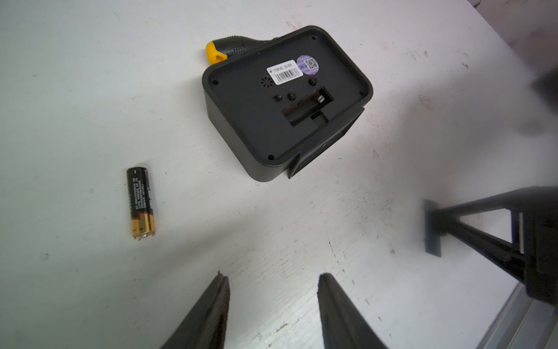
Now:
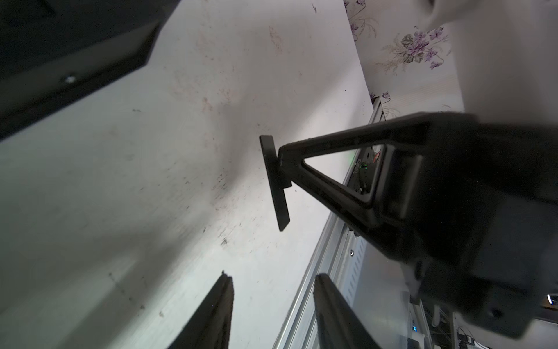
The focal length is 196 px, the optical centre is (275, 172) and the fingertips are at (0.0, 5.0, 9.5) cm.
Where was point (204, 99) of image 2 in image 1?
[373, 150]
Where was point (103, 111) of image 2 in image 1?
[327, 159]
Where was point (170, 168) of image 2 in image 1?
[356, 191]
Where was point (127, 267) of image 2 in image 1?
[337, 241]
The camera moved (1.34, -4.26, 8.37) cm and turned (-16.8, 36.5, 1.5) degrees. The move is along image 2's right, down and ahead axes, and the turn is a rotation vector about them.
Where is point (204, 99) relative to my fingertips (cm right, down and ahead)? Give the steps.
In image 1: (373, 150)
Lens distortion: small
With the camera's turn undone = (373, 150) rotated by (16.8, -36.5, -1.5) degrees = (241, 90)
Parallax in x = 241 - 204 = 37 px
Pixels from centre = 241 - 275 = -34 px
Depth = (focal length * move right - pixels from centre * move ahead) / parallax = (196 * 1.34 - (-34) * 8.37) / 37 = (262.64 - (-284.58)) / 37 = 547.22 / 37 = 14.8 cm
Right of the camera ≈ -5.4 cm
Down from the camera ≈ -5.1 cm
From the fingertips = (right, down, depth) - fingertips = (-5.4, -5.1, 14.8) - (0.0, 5.0, 9.5) = (-5.4, -10.1, 5.3) cm
Is that point where the fingertips would close? no
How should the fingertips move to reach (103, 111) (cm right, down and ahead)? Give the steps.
In image 1: (327, 159)
Lens distortion: small
With the camera's turn undone = (327, 159) rotated by (16.8, -36.5, -1.5) degrees = (194, 95)
Parallax in x = 194 - 103 = 91 px
Pixels from centre = 194 - 275 = -81 px
Depth = (focal length * move right - pixels from centre * move ahead) / parallax = (196 * 1.34 - (-81) * 8.37) / 91 = (262.64 - (-677.97)) / 91 = 940.61 / 91 = 10.3 cm
Right of the camera ≈ -9.1 cm
Down from the camera ≈ -3.0 cm
From the fingertips = (right, down, depth) - fingertips = (-9.1, -3.0, 10.3) - (0.0, 5.0, 9.5) = (-9.1, -8.0, 0.8) cm
Is that point where the fingertips would close? no
